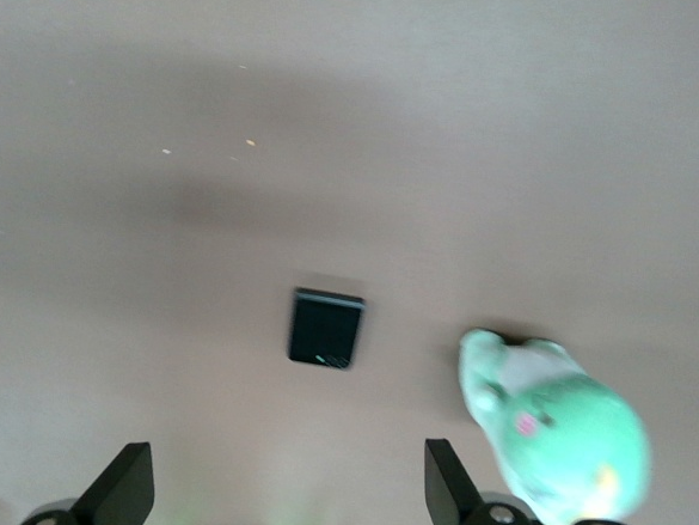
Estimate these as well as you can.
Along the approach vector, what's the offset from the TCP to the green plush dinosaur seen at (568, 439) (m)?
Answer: 0.154 m
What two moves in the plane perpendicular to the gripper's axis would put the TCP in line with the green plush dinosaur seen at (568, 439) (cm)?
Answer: 18.9 cm to the right, 7.2 cm down
